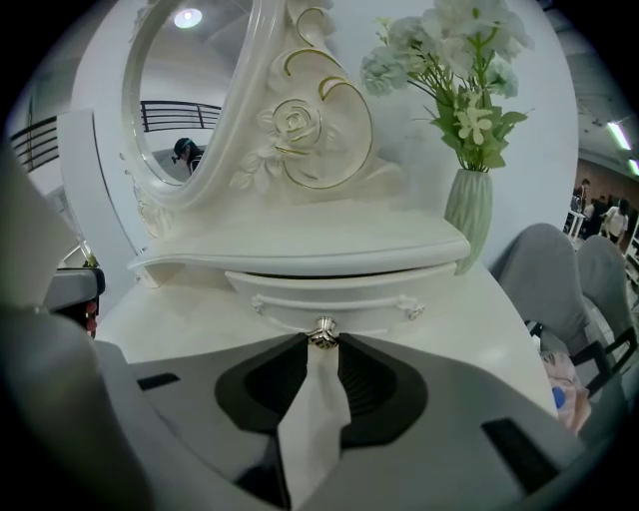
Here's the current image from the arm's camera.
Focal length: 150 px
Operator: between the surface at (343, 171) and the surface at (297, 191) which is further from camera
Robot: surface at (297, 191)
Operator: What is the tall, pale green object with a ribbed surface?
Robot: It is a vase.
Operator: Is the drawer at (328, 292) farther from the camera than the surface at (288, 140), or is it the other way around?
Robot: surface at (288, 140)
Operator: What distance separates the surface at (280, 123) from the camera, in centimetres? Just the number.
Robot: 13.7
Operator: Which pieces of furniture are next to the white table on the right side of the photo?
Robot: Grey chairs are next to the white table on the right side.
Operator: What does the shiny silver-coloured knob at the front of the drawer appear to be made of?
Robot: The knob appears to be made of metal.
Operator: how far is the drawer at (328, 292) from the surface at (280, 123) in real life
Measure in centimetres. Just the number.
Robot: 19.2
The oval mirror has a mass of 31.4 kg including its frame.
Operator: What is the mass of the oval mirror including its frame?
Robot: The mass of the oval mirror including its frame is 31.4 kg.
